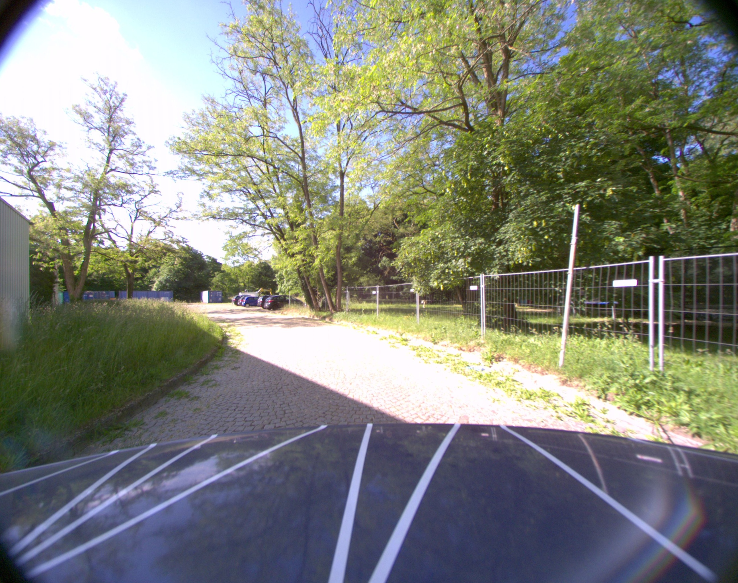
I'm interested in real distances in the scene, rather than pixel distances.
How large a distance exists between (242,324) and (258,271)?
57.9 m

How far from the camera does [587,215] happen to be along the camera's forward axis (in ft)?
18.3

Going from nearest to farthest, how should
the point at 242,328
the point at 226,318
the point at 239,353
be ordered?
the point at 239,353 → the point at 242,328 → the point at 226,318

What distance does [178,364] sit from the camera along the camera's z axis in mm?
5544

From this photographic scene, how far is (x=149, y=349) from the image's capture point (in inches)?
203

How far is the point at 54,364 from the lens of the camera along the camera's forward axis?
3741mm

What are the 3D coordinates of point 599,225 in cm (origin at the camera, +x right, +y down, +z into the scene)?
(521, -158, 590)

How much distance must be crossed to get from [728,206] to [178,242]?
121 feet

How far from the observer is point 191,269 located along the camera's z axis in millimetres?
65422

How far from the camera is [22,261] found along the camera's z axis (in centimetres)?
932

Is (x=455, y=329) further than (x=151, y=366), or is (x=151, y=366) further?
(x=455, y=329)

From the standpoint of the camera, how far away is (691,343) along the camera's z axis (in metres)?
7.62

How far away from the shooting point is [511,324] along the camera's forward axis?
9.79m

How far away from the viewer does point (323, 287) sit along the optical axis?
18639 mm

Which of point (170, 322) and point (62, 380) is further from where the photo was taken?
point (170, 322)

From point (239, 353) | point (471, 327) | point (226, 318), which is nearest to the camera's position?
point (239, 353)

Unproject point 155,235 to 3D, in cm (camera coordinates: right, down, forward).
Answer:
(-2055, -561, 2483)

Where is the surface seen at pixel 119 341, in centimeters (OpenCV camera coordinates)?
(-464, 88, 480)

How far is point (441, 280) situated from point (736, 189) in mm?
12908

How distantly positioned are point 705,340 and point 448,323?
789 centimetres

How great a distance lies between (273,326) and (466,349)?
35.6 ft

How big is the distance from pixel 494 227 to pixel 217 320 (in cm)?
1919

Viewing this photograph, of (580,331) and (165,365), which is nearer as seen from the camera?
(165,365)
